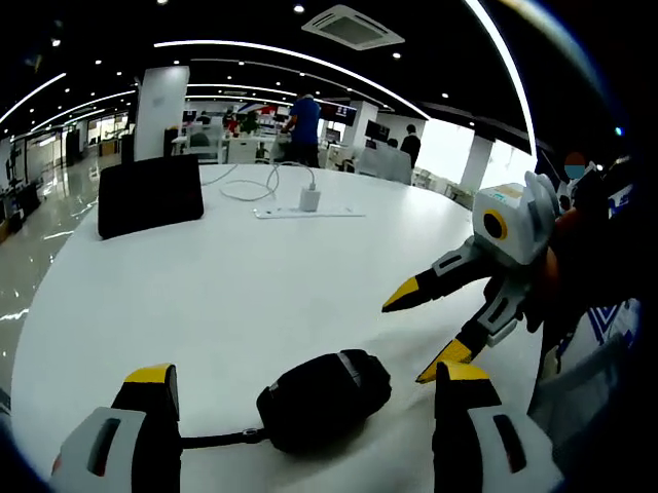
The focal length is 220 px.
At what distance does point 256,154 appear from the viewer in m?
2.926

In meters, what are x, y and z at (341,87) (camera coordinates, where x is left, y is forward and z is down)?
(-0.720, 4.682, -4.872)

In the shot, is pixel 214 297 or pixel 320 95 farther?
pixel 320 95

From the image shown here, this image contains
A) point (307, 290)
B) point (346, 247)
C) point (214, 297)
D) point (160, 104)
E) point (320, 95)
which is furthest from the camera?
point (320, 95)

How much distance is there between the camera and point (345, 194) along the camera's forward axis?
748 mm

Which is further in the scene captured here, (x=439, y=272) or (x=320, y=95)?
(x=320, y=95)

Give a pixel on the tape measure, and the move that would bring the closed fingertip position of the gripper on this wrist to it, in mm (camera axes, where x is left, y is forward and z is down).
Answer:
(324,397), offset (-1, -17, 13)

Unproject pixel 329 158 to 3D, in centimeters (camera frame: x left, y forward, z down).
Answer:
(-23.0, 349.7, -177.9)

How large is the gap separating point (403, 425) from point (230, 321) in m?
0.205

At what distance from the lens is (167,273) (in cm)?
24.6

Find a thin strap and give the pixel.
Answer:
(217, 442)

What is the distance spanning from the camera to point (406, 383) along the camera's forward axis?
190mm

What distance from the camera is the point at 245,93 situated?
16.052 ft

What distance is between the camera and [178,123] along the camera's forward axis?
3431mm

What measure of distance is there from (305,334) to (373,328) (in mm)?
85

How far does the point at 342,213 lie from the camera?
564 millimetres

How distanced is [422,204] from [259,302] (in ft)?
3.247

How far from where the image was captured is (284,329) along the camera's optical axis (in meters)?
0.225

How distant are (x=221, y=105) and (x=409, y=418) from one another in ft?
23.601
